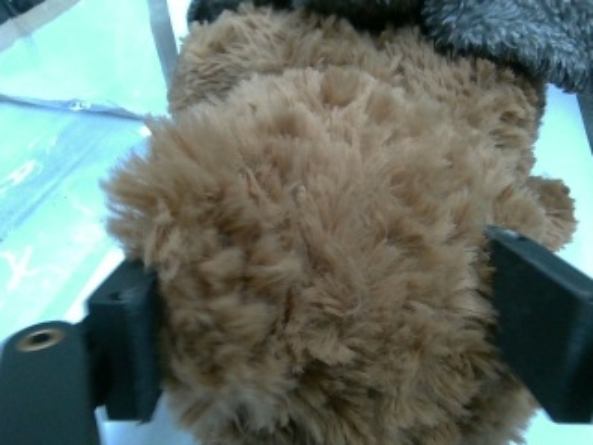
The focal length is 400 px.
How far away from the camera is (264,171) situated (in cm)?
8.1

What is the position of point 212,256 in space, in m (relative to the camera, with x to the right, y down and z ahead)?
(-0.016, 0.006, 0.076)

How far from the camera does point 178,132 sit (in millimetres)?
84

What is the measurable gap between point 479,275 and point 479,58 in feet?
0.325

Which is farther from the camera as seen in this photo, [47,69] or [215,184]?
[47,69]

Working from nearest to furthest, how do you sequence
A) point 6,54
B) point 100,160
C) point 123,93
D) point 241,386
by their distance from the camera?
point 241,386, point 100,160, point 123,93, point 6,54

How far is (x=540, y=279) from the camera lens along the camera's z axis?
2.96 inches

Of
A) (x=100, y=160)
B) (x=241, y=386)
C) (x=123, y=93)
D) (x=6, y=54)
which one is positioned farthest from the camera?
(x=6, y=54)

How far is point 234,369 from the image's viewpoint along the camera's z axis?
74mm

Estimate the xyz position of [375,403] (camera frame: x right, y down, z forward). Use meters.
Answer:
(0.015, 0.035, 0.078)

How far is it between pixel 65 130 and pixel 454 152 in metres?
0.289

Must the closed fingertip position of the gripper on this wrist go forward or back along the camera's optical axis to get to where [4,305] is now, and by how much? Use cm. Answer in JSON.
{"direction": "forward", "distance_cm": 8.7}

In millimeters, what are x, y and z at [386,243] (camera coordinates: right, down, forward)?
(18, 4, 80)

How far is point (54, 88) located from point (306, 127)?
0.319 metres

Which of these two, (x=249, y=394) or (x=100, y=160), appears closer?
(x=249, y=394)

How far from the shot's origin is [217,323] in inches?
2.93

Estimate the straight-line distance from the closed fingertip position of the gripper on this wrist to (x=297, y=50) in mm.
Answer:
68

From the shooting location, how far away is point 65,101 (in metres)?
0.312

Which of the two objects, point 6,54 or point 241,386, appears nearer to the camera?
point 241,386

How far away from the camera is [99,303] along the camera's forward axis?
6.7cm

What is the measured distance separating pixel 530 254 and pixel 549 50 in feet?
0.354

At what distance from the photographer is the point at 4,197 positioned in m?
0.249

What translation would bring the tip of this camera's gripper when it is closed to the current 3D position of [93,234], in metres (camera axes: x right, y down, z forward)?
(-0.125, -0.001, 0.115)

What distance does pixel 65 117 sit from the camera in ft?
0.992

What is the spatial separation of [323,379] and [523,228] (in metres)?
0.064

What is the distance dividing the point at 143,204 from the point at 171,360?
0.031 m

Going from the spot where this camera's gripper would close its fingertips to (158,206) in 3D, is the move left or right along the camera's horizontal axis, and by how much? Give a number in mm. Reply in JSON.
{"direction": "left", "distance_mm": 37}
